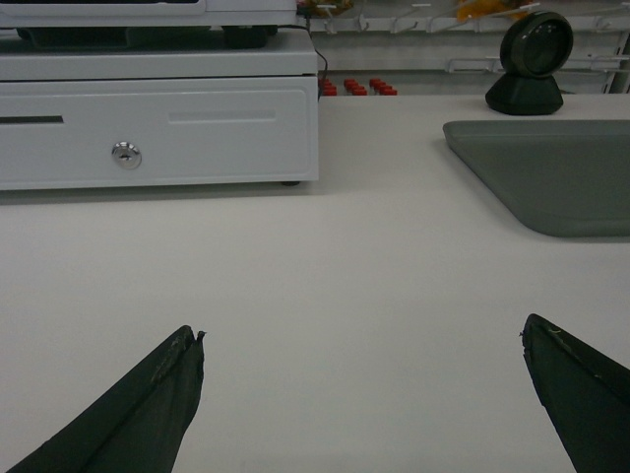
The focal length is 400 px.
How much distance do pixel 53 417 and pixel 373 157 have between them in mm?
356

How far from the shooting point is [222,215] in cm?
29.9

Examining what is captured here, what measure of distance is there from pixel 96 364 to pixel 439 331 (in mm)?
159

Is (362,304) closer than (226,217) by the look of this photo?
Yes

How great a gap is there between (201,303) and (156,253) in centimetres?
6.3

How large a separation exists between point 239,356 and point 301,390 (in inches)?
1.35

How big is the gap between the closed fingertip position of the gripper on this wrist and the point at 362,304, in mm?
112

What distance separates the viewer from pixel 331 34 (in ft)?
3.733

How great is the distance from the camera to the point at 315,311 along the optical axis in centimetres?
20.5

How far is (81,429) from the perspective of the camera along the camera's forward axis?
67mm

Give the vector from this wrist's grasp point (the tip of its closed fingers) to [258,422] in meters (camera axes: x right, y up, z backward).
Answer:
(-0.032, -0.045, -0.049)

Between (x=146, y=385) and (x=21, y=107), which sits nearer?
(x=146, y=385)

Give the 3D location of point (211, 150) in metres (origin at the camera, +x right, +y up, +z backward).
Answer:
(-0.082, 0.070, -0.296)

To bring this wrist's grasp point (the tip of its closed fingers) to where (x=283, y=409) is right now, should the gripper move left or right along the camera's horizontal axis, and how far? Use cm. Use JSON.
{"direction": "left", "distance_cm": 2.3}

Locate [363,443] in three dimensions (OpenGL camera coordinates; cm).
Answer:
(1.6, -7.3, -14.2)

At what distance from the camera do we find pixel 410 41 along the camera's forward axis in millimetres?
1149

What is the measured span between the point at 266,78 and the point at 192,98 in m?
0.054

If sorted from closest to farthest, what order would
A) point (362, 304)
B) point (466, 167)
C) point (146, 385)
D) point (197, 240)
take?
point (146, 385)
point (362, 304)
point (197, 240)
point (466, 167)

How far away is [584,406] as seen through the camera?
81 mm

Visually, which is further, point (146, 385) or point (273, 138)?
point (273, 138)

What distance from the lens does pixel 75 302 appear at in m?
0.213

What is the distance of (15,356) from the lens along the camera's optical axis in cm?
18.0

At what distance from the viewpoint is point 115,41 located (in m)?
0.295

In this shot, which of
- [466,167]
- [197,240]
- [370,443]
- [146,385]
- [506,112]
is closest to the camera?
[146,385]

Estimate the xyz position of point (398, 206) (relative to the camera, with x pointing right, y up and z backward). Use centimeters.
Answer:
(6.2, 2.9, -31.7)

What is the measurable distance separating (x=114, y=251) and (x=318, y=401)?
173mm

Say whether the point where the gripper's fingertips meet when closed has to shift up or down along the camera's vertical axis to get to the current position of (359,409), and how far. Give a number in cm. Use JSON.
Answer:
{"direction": "down", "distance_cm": 4.3}
